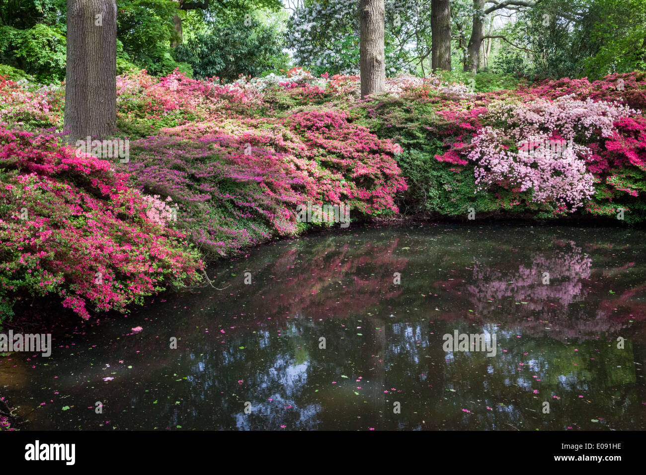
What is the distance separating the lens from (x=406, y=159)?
10227 mm

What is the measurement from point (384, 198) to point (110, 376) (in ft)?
23.1

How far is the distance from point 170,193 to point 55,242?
2.30 meters

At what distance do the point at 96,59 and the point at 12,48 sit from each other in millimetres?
9247

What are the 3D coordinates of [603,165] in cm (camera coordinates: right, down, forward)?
(543, -139, 919)

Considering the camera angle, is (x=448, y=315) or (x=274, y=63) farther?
(x=274, y=63)

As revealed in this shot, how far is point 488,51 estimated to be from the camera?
35.4m

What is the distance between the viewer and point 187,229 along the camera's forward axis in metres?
6.13

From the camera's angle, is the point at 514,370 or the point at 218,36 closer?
the point at 514,370

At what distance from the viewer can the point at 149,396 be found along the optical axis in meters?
3.23

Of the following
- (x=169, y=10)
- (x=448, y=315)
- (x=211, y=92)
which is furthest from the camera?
(x=169, y=10)

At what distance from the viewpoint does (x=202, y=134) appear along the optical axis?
8633 millimetres

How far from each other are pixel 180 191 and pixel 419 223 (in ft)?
17.3

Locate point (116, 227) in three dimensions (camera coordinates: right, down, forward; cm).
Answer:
(-214, -10, 492)

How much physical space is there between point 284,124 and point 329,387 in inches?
305

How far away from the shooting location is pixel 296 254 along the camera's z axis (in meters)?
7.44

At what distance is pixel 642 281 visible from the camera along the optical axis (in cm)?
568

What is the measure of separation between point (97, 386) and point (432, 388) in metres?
2.36

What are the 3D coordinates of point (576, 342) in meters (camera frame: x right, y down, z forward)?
(2.16, 0.90, 4.05)

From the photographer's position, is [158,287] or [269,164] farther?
[269,164]

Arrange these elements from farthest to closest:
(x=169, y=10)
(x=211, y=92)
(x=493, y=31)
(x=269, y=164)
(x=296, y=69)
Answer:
(x=493, y=31)
(x=169, y=10)
(x=296, y=69)
(x=211, y=92)
(x=269, y=164)

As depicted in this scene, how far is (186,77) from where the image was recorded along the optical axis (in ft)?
38.9

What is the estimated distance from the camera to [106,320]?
4656mm
